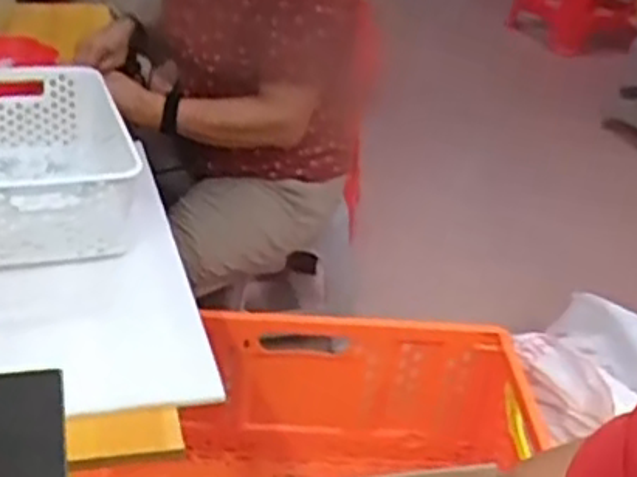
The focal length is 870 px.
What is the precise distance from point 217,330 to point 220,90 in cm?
38.5

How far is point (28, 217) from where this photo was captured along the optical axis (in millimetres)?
928

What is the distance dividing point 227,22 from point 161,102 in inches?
6.15

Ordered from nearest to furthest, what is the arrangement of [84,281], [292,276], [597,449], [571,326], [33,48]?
[597,449], [84,281], [33,48], [571,326], [292,276]

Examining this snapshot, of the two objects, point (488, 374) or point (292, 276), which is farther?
point (292, 276)

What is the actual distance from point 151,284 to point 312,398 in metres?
0.51

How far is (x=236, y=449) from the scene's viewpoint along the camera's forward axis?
1414 millimetres

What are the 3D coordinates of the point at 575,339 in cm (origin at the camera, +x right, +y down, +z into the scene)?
(46.0, 18.2, 158.2)

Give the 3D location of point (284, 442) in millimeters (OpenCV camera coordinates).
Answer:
(-55, 331, 1412)

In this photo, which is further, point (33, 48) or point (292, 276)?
point (292, 276)

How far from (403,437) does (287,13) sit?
69.9cm

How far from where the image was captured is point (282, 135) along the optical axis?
1367 millimetres

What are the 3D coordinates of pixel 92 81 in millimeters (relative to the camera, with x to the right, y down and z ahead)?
(-300, -209, 1143)

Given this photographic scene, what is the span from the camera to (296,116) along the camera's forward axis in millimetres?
1348

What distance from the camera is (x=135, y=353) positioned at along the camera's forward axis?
88.9 cm

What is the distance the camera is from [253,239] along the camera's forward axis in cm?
145.1

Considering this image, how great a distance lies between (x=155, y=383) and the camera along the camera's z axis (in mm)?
853

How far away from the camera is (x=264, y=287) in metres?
1.92

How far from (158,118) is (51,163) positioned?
245 millimetres

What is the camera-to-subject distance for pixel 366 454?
1449 millimetres

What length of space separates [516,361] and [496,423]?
13.3 cm

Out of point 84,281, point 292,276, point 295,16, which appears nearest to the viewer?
point 84,281

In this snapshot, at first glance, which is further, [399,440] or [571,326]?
[571,326]
